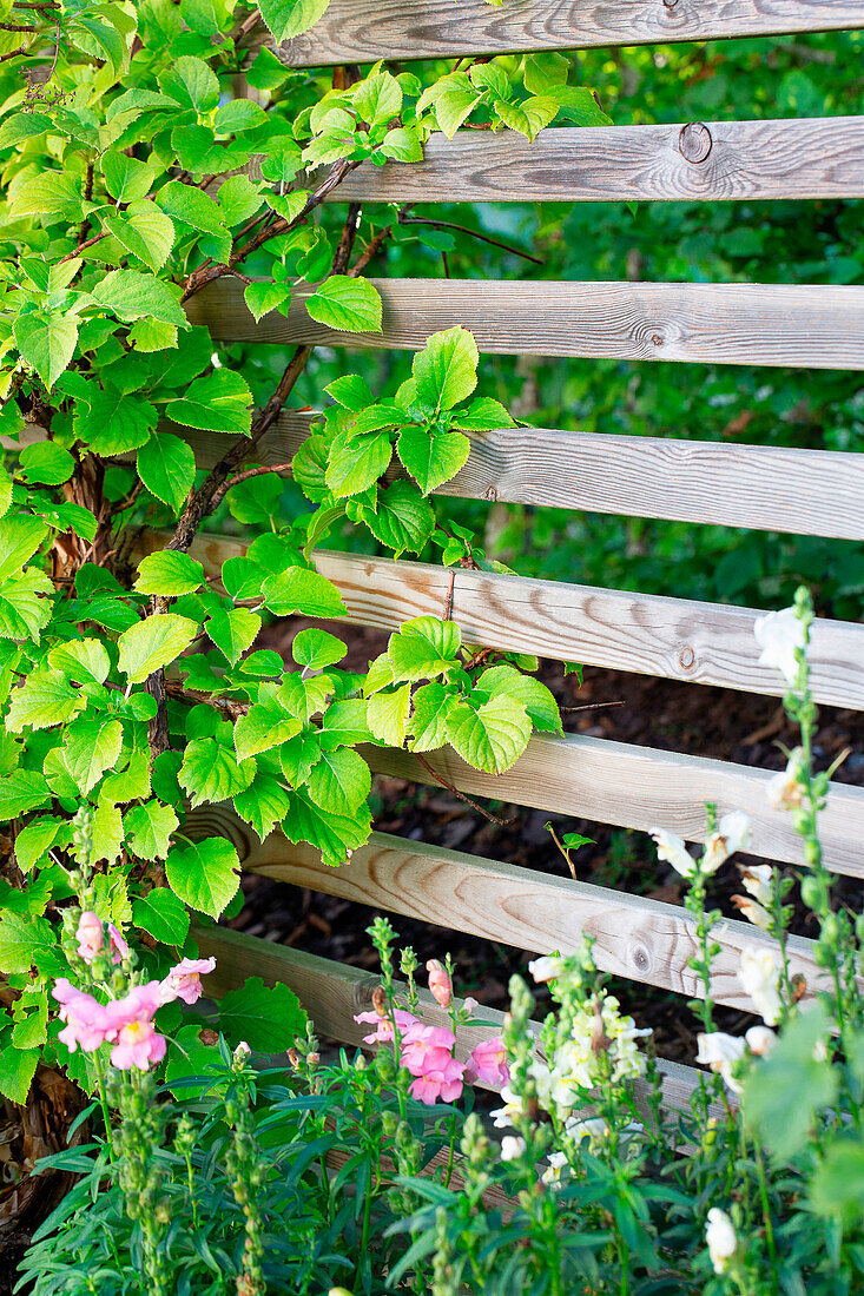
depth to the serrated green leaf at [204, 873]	2.11 m
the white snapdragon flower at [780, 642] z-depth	1.51 m
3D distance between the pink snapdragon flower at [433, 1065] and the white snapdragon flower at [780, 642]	0.65 m
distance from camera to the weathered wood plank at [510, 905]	2.19 m
